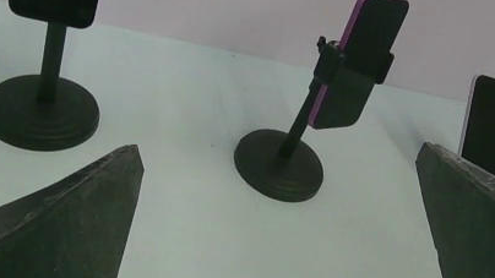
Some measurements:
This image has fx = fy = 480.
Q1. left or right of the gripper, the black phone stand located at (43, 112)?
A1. Left.

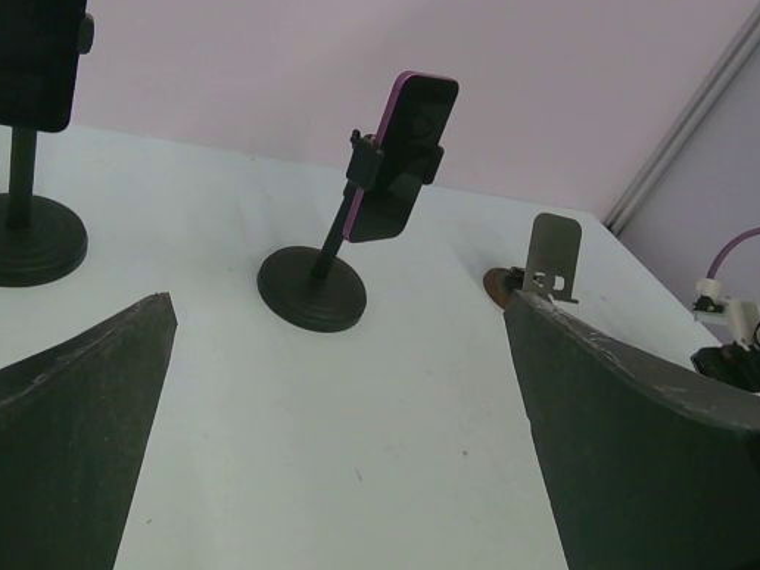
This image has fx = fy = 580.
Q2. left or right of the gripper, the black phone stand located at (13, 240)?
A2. Left.

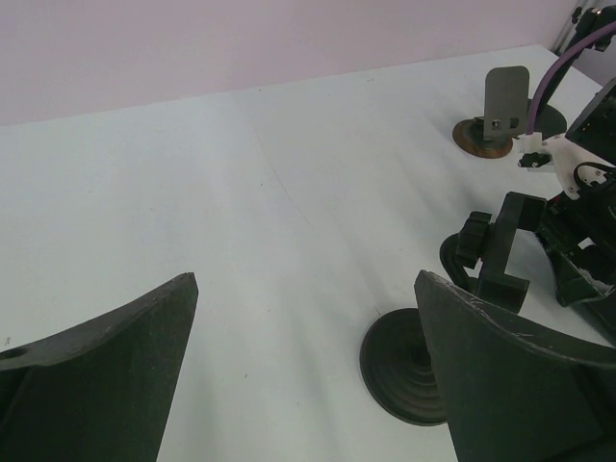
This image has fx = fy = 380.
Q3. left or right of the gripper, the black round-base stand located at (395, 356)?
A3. Right.

